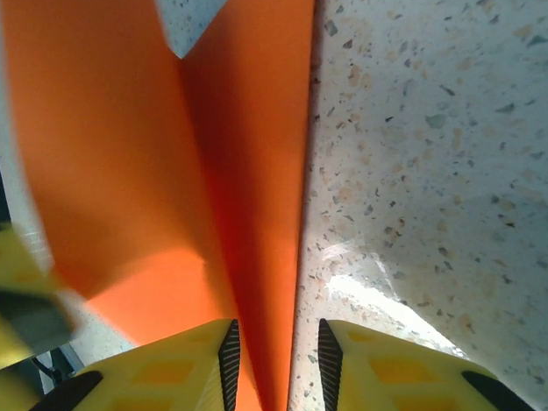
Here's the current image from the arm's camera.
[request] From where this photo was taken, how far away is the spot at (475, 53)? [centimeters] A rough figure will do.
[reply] I'd estimate 7 centimetres.
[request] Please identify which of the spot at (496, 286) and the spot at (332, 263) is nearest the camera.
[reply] The spot at (496, 286) is nearer the lens.
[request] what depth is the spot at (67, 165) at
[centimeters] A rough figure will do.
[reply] The depth is 10 centimetres.
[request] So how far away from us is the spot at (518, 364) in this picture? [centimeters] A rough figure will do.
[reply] About 8 centimetres from the camera.
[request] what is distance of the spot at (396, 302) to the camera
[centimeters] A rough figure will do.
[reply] Estimated at 10 centimetres.
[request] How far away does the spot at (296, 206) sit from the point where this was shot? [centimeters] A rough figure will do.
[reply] Somewhere near 12 centimetres.
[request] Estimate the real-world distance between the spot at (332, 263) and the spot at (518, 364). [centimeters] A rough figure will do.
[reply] It comes to 5 centimetres.
